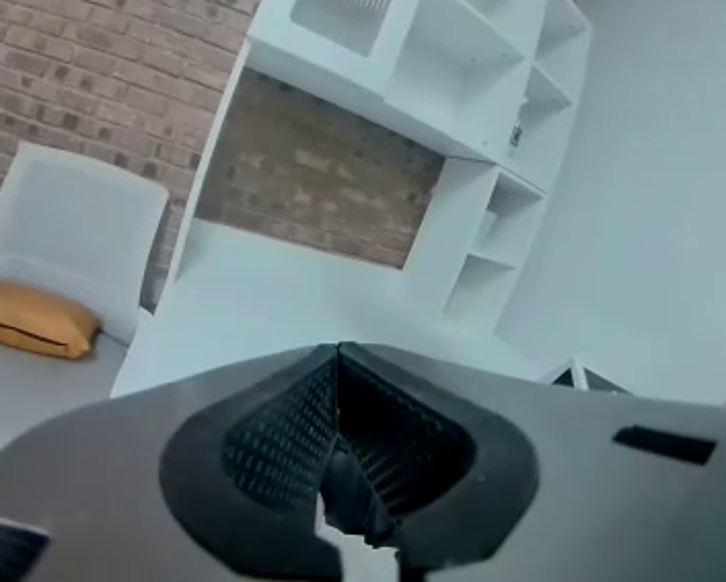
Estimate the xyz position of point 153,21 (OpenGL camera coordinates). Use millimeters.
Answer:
(-536, 645, -480)

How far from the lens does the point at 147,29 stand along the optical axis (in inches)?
19.10

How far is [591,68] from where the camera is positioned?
37.51 inches

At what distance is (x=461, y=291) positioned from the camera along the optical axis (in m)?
1.146

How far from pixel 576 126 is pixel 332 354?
1454mm

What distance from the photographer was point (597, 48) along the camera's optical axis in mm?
911

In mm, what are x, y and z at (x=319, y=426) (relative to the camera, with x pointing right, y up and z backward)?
(-14, -47, -108)

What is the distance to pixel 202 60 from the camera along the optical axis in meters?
0.586

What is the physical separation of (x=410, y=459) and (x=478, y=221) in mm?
821

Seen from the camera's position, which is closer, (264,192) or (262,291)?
(262,291)

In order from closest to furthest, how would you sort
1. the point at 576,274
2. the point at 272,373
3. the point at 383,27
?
the point at 272,373 < the point at 383,27 < the point at 576,274

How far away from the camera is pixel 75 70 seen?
457 millimetres

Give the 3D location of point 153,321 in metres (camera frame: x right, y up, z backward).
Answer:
(-0.333, -0.066, -0.452)

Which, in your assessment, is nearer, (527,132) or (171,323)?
(171,323)

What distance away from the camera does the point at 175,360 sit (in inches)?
16.26

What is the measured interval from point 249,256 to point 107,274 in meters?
0.374

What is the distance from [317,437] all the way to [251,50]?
649 millimetres

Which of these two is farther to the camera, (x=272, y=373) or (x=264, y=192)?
(x=264, y=192)

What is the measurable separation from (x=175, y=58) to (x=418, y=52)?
698mm

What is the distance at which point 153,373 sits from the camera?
14.70 inches

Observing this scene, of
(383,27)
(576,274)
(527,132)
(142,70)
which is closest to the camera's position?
(383,27)

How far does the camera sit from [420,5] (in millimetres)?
551

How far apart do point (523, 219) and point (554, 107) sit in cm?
39.9
